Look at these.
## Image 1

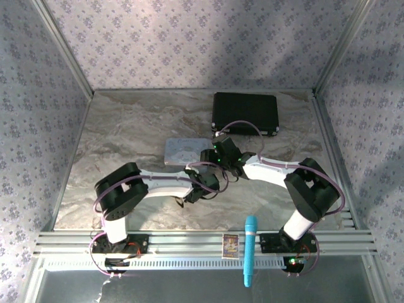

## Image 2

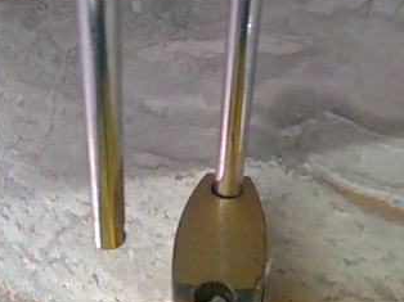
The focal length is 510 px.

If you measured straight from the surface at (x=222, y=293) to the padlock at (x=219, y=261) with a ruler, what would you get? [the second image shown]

0.4 centimeters

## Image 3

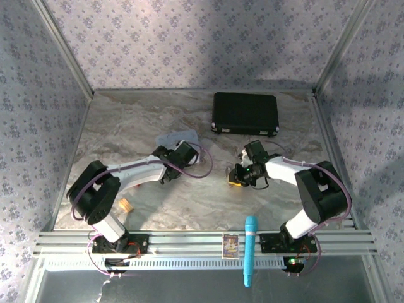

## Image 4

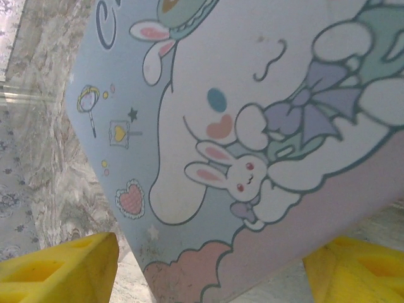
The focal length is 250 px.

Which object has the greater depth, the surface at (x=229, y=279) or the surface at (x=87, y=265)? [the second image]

the surface at (x=87, y=265)

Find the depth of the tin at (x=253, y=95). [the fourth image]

6.8 centimeters

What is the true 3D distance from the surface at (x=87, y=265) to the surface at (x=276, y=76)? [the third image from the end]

5.9 centimeters

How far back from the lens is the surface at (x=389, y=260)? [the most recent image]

6.7 centimeters

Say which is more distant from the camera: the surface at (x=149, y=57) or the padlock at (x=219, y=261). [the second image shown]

the surface at (x=149, y=57)

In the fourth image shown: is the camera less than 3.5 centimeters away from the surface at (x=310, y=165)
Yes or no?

no

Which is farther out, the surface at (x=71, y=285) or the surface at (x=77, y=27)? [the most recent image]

the surface at (x=77, y=27)

